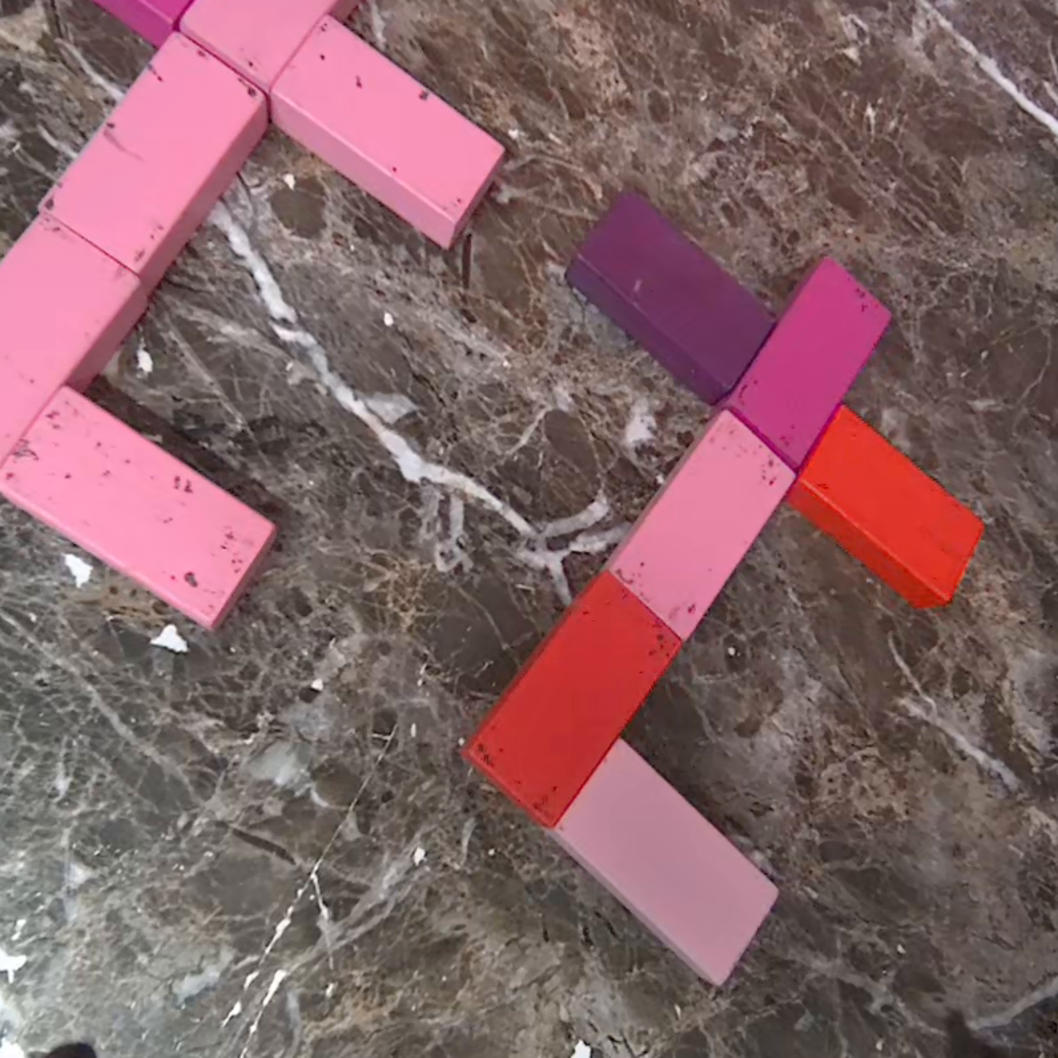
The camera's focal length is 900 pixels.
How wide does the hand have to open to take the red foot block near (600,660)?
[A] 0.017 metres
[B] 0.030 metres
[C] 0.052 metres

B

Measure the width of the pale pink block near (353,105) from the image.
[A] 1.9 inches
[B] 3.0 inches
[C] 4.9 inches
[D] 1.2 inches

D

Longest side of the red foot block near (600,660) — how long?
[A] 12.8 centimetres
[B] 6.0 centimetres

B

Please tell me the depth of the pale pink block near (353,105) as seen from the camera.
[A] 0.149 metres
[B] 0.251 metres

B

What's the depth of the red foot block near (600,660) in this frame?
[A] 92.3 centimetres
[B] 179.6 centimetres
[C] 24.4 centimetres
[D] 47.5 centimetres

C

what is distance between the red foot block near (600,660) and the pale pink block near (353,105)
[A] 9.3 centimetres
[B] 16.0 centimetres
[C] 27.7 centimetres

B

